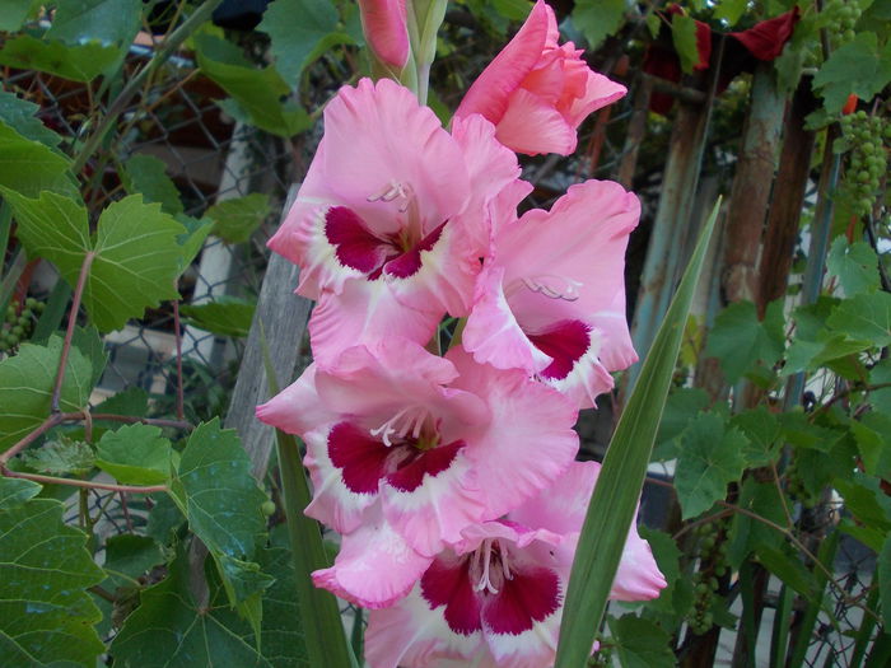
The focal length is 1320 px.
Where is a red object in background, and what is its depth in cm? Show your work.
Location: (732, 57)
Opposite edges: (647, 73), (799, 18)
Span in pixels = sqrt((799 - 647)^2 + (73 - 18)^2) = 162 px
Physical span: about 14.3 cm
Distance = focal length * physical span / span in pixels = 1320 * 14.3 / 162 = 116.5 cm
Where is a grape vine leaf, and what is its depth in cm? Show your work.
Location: (224, 510)
Opposite edges: (201, 424), (255, 625)
Span in pixels = sqrt((255 - 201)^2 + (625 - 424)^2) = 208 px
Physical span: about 9.2 cm
Distance = focal length * physical span / span in pixels = 1320 * 9.2 / 208 = 58.4 cm
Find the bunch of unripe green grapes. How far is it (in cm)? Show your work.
Location: (708, 574)
Opposite edges: (698, 634), (718, 519)
Span in pixels = sqrt((718 - 698)^2 + (634 - 519)^2) = 117 px
Physical span: about 9.3 cm
Distance = focal length * physical span / span in pixels = 1320 * 9.3 / 117 = 104.9 cm
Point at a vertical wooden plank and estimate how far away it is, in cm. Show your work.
Location: (281, 349)
Opposite edges: (253, 473), (297, 186)
Span in pixels = sqrt((297 - 253)^2 + (473 - 186)^2) = 290 px
Physical span: about 15.3 cm
Distance = focal length * physical span / span in pixels = 1320 * 15.3 / 290 = 69.6 cm
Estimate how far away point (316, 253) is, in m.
0.51
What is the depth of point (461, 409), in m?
0.49
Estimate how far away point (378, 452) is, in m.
0.51
